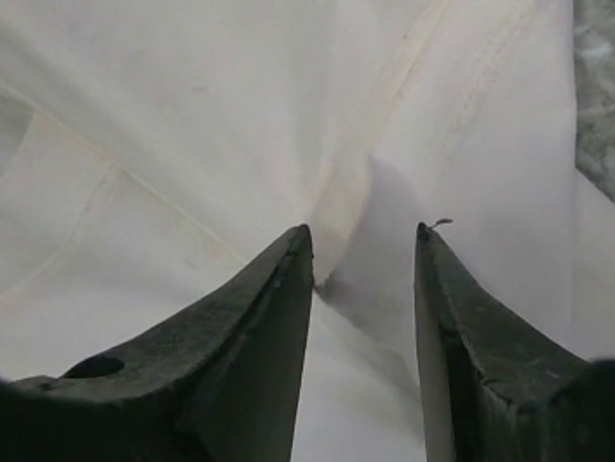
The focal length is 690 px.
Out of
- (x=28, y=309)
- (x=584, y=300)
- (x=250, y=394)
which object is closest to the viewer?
(x=250, y=394)

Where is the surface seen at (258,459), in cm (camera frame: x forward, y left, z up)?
(9.4, 0.6, -3.0)

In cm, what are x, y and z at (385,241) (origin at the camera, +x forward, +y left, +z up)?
(17.5, -2.0, -0.3)

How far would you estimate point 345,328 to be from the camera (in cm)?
19.4

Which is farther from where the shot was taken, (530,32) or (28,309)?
(28,309)

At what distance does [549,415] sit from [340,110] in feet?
0.462

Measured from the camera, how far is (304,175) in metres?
0.175

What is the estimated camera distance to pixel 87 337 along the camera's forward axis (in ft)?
0.691

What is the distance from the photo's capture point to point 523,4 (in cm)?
16.1

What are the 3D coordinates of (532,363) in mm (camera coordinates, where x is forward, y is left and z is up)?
(76, -25, -15)

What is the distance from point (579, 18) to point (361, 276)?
0.298ft

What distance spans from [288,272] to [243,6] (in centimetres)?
8.7

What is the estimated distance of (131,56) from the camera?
17.3 centimetres

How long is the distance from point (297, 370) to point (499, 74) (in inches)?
3.50

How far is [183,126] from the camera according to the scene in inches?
6.89

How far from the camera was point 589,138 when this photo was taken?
180mm

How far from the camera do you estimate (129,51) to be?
0.173 m

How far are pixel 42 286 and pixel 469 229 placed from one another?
124mm

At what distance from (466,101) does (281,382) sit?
0.090m

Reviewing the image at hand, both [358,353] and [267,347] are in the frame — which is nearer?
[267,347]

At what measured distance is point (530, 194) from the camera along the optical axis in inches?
6.80

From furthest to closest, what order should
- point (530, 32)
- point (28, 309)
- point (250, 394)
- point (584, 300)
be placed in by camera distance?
point (28, 309) → point (584, 300) → point (530, 32) → point (250, 394)
